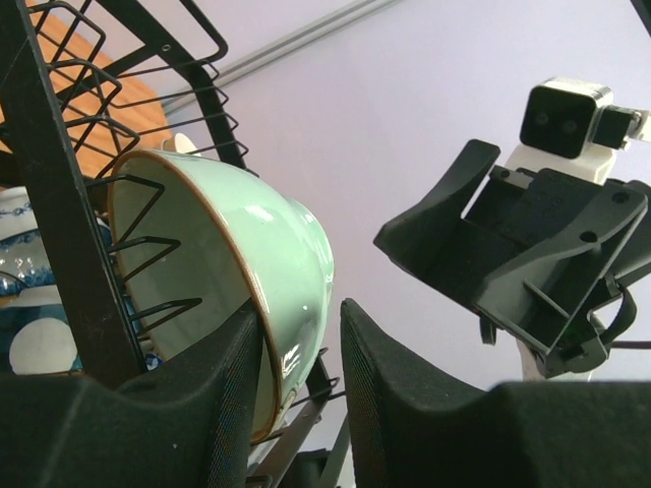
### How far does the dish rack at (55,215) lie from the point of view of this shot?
12.6 cm

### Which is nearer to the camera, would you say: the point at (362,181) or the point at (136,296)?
the point at (136,296)

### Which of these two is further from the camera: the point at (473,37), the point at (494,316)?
the point at (473,37)

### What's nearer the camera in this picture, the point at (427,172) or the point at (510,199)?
the point at (510,199)

